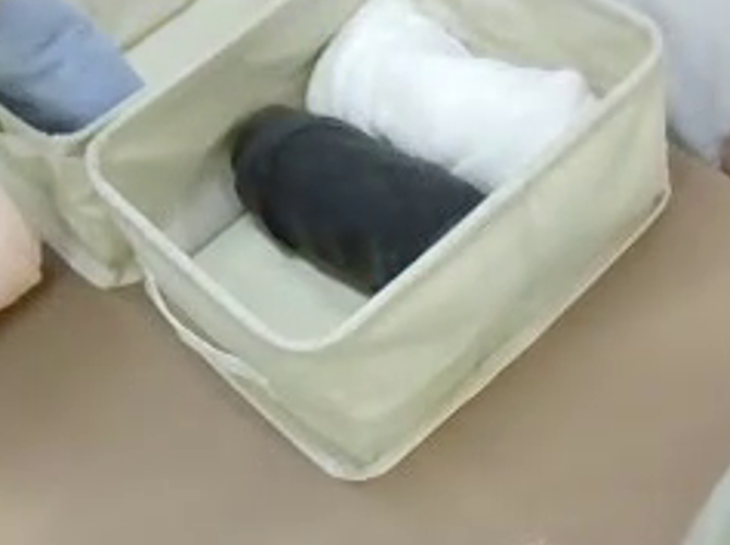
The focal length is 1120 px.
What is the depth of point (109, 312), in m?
0.735
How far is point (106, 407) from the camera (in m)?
0.690
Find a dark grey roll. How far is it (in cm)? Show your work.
Position in the image: (358, 207)
Edges: (311, 258), (372, 137)
Span in the image = sqrt((372 - 311)^2 + (258 - 137)^2) = 136 px
Real span ≈ 8.1 cm
Distance from the camera = focal length * real span / span in the image = 1120 * 8.1 / 136 = 66.7 cm
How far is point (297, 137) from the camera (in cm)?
68.1
